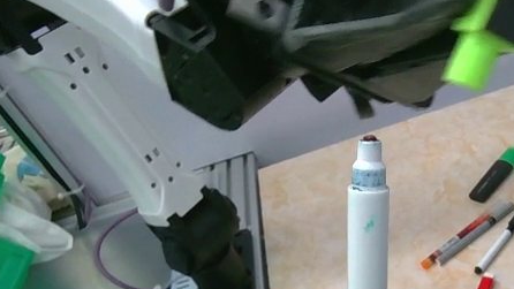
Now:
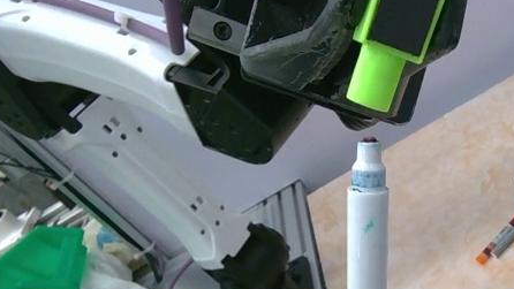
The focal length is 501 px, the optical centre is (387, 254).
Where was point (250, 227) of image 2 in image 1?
[204, 190]
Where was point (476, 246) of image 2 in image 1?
[422, 251]
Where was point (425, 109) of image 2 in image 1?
[391, 111]
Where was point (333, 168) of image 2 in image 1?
[289, 148]
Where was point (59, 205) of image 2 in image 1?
out of view
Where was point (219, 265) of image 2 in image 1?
[164, 223]
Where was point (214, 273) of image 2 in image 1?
[158, 230]
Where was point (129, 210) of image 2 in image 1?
[63, 145]
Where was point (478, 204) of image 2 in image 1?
[430, 211]
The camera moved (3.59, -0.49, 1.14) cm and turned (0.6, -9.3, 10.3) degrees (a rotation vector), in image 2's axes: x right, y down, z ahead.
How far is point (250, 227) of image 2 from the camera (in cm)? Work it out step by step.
Match in image 1: (204, 190)
Lens distortion: small
Corrected for the turn = (204, 190) rotated by (-0.6, 9.3, -10.3) degrees = (284, 223)
Disparity in x = 284 - 250 = 34 px
Pixels from centre = 284 - 387 = -103 px
Depth = (focal length * move right - pixels from centre * move ahead) / disparity = (501 * 3.59 - (-103) * 1.14) / 34 = (1798.59 - (-117.42)) / 34 = 1916.01 / 34 = 56.4 cm
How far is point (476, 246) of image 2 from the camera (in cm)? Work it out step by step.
Match in image 1: (422, 251)
Lens distortion: small
Corrected for the turn = (422, 251) rotated by (-0.6, 9.3, -10.3) degrees = (504, 242)
Disparity in x = 504 - 476 = 28 px
Pixels from centre = 504 - 387 = 117 px
Depth = (focal length * move right - pixels from centre * move ahead) / disparity = (501 * 3.59 - 117 * 1.14) / 28 = (1798.59 - 133.38) / 28 = 1665.21 / 28 = 59.5 cm
